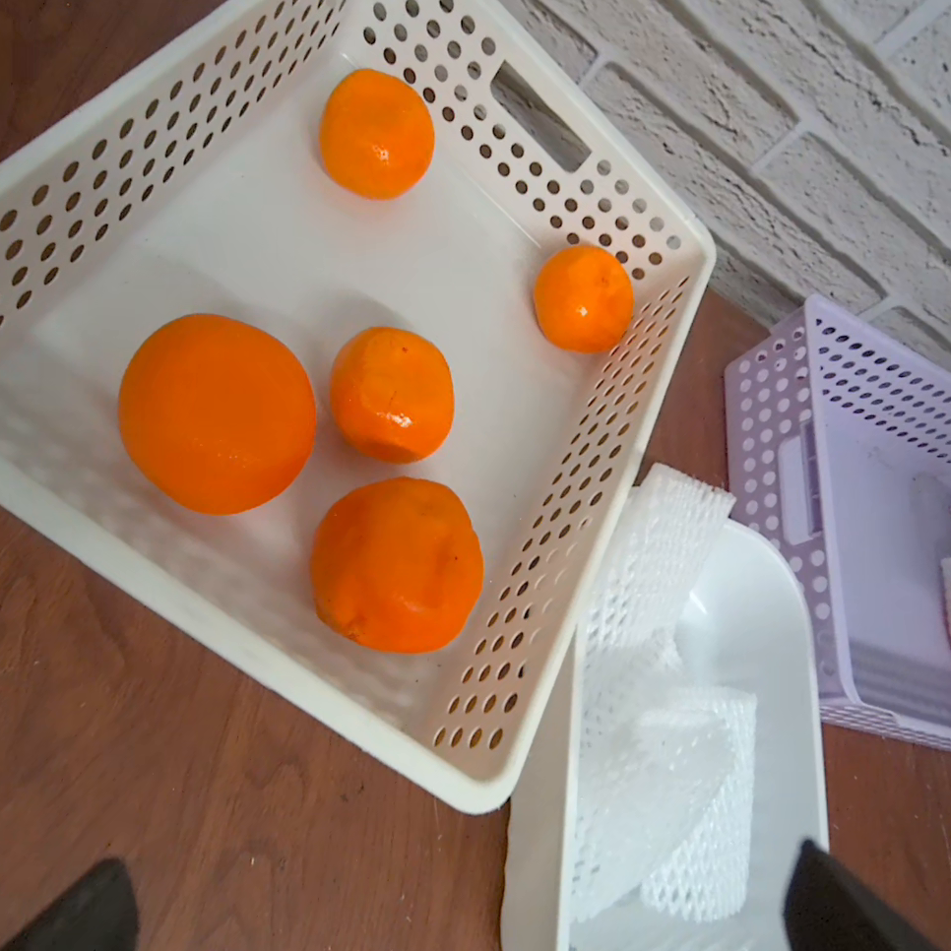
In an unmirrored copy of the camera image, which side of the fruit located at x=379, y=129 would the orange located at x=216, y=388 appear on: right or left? left
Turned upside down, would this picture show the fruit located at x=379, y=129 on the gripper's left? no
